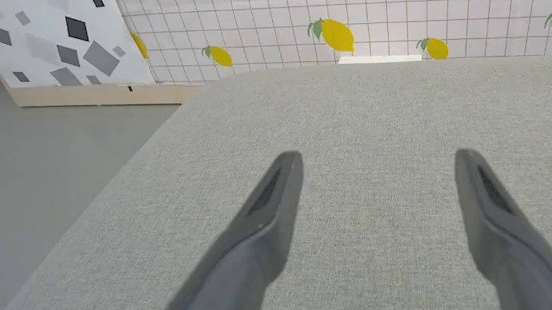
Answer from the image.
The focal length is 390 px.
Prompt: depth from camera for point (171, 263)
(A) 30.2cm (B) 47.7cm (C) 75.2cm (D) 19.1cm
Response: A

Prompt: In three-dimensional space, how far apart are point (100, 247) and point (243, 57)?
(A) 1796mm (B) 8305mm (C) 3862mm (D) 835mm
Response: D

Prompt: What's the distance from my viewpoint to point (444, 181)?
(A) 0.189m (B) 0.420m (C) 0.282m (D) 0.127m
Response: C

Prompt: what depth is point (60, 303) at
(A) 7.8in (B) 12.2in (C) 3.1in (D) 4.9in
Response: B

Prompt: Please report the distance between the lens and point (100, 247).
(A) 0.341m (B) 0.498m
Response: A

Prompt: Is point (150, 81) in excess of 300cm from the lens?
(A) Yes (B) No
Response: B

